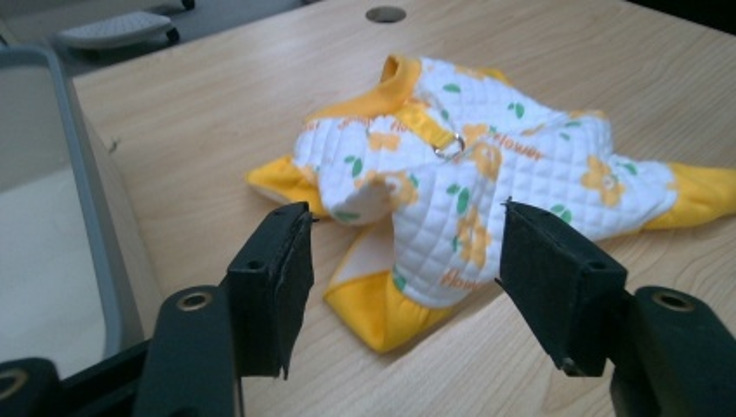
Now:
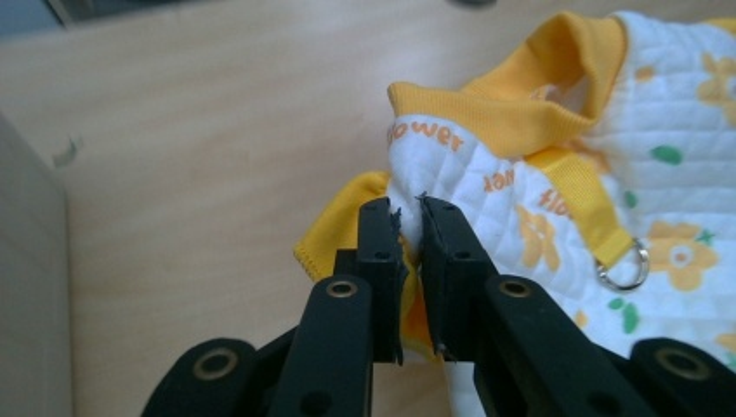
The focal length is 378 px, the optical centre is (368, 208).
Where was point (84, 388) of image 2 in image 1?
[154, 263]
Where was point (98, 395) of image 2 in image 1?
[164, 265]
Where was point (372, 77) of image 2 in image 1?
[318, 76]
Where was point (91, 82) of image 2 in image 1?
[117, 103]
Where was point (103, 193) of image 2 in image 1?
[142, 166]
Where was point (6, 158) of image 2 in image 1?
[94, 133]
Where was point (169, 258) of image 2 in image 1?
[194, 194]
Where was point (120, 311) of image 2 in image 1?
[168, 225]
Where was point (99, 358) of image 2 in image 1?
[160, 249]
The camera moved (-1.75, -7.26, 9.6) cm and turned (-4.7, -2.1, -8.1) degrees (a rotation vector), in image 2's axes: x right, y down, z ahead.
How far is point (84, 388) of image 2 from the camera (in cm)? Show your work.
Match in image 1: (154, 263)
Lens distortion: small
Without the rotation = (154, 263) rotated by (4.7, 2.1, 8.1) degrees = (170, 202)
Shift in y = 202 - 388 = -186 px
Pixels from centre = 202 - 208 = -6 px
Depth = (focal length * move down - pixels from centre * move ahead) / shift = (378 * (-7.26) - (-6) * 9.6) / (-186) = (-2744.28 - (-57.6)) / (-186) = -2686.68 / (-186) = 14.4 cm
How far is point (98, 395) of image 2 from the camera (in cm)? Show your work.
Match in image 1: (164, 265)
Lens distortion: small
Without the rotation = (164, 265) rotated by (4.7, 2.1, 8.1) degrees = (179, 205)
Shift in y = 205 - 395 = -190 px
Pixels from centre = 205 - 208 = -3 px
Depth = (focal length * move down - pixels from centre * move ahead) / shift = (378 * (-7.26) - (-3) * 9.6) / (-190) = (-2744.28 - (-28.8)) / (-190) = -2715.48 / (-190) = 14.3 cm
